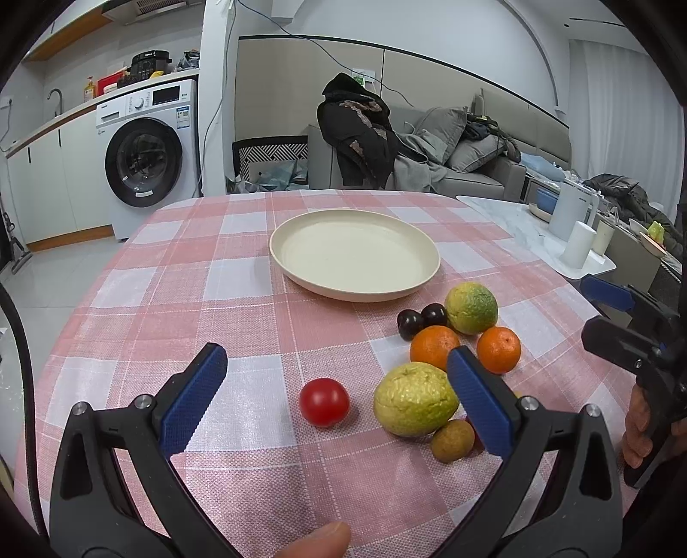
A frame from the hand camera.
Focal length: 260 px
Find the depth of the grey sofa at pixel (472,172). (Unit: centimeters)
177.9 cm
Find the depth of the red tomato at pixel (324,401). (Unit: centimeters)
15.8 cm
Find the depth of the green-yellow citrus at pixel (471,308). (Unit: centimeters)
22.5 cm
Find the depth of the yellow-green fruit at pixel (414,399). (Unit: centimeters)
14.1 cm
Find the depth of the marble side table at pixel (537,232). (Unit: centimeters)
85.7 cm
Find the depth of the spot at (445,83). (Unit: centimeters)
209.2 cm
